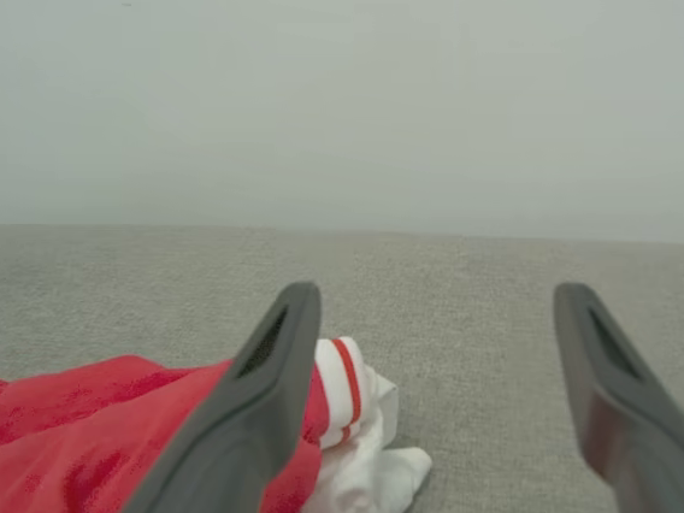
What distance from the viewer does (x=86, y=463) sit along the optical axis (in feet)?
0.681

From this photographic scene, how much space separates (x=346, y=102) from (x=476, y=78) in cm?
12.9

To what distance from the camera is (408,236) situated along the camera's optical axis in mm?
439

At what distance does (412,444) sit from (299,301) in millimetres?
163

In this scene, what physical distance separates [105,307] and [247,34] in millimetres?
322

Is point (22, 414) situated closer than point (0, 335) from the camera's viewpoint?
Yes

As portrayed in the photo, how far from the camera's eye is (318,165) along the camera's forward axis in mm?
622

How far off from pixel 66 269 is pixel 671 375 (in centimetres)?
39.3

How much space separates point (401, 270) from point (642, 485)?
1.048 feet

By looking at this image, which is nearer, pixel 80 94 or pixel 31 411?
pixel 31 411

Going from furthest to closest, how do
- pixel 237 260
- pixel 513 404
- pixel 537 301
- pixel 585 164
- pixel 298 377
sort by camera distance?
1. pixel 585 164
2. pixel 237 260
3. pixel 537 301
4. pixel 513 404
5. pixel 298 377

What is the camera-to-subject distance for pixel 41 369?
0.327 m

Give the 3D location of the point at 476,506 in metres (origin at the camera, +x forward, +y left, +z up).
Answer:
(0.214, -0.050, -0.094)

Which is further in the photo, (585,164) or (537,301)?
(585,164)

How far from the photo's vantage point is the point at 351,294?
35.9 centimetres

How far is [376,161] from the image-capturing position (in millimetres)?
602

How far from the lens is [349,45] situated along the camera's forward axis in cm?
55.6

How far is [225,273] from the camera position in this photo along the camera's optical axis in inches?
15.87

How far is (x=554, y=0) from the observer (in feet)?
1.590

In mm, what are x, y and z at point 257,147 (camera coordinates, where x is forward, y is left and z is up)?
(634, 87, 114)

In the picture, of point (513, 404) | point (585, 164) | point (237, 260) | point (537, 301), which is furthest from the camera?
point (585, 164)

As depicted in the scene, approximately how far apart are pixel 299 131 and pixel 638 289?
385 mm

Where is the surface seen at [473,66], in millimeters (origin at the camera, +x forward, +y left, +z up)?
(530, -121, 175)
